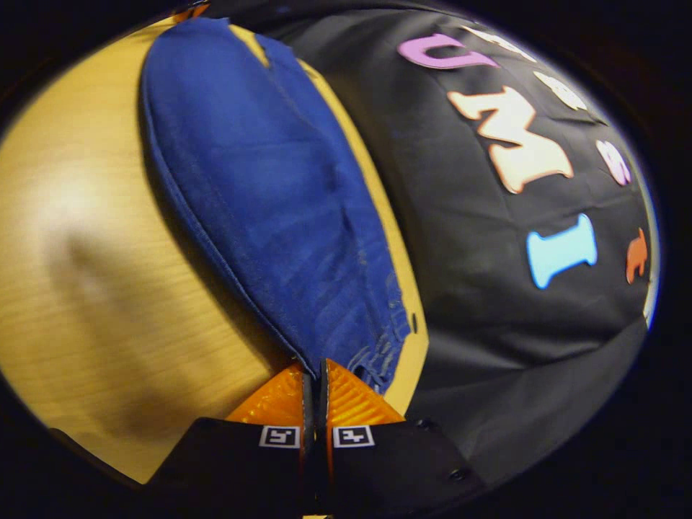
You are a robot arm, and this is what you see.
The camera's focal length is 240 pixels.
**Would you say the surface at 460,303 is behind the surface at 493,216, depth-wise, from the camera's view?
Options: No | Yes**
Yes

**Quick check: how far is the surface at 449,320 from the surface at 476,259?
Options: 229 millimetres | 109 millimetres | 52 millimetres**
229 millimetres

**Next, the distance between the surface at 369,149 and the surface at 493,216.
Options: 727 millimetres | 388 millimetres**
388 millimetres

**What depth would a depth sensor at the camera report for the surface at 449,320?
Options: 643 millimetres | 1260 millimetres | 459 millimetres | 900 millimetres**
643 millimetres

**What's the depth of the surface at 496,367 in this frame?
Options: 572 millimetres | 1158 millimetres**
572 millimetres

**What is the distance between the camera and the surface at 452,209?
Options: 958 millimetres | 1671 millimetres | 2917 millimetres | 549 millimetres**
549 millimetres

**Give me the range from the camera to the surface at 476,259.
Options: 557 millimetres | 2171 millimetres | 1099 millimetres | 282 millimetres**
557 millimetres

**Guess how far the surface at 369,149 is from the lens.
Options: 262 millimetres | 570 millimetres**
570 millimetres

